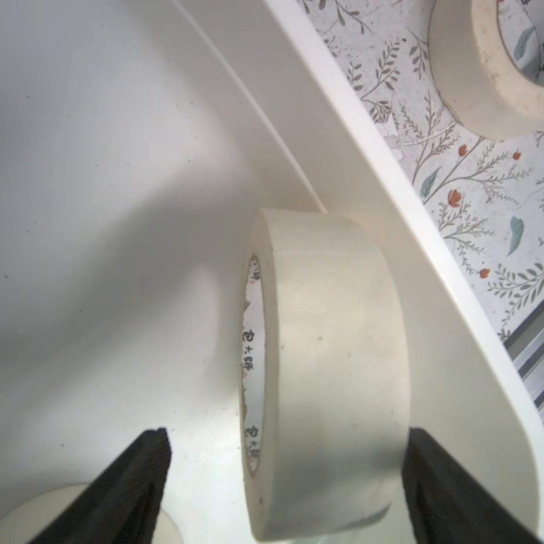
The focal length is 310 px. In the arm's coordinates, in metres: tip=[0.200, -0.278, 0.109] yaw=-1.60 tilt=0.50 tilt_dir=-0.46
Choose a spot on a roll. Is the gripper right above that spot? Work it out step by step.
Roll: at (505, 99)
Spot straight below the gripper: (280, 444)
Gap right in the image ≈ 0.150 m
Gap up in the image ≈ 0.144 m
Image right, in the arm's axes = (cos(yaw), sin(yaw)) = (cos(-1.60), sin(-1.60)) = (-0.029, -1.000)
Image up, in the arm's axes = (-sin(yaw), cos(yaw)) = (1.000, -0.029)
Move = gap right × image right + gap up × image up = 0.150 × (-0.029, -1.000) + 0.144 × (1.000, -0.029) = (0.140, -0.154) m
Goal = tip + move = (0.200, -0.278) + (0.140, -0.154) = (0.340, -0.432) m
Length of the move = √(0.140² + (-0.154)²) = 0.208 m
Lined up (within 0.02 m)? 0.208 ≥ 0.02, so no
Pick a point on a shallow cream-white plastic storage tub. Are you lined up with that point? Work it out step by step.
Shallow cream-white plastic storage tub: at (73, 144)
Spot straight below the gripper: (280, 444)
Gap right in the image ≈ -0.090 m
Gap up in the image ≈ 0.111 m
Image right, in the arm's axes = (cos(yaw), sin(yaw)) = (cos(-1.60), sin(-1.60)) = (-0.029, -1.000)
Image up, in the arm's axes = (-sin(yaw), cos(yaw)) = (1.000, -0.029)
Move = gap right × image right + gap up × image up = -0.090 × (-0.029, -1.000) + 0.111 × (1.000, -0.029) = (0.114, 0.087) m
Goal = tip + move = (0.200, -0.278) + (0.114, 0.087) = (0.314, -0.191) m
Length of the move = √(0.114² + 0.087²) = 0.143 m
Lined up (within 0.02 m)? 0.143 ≥ 0.02, so no
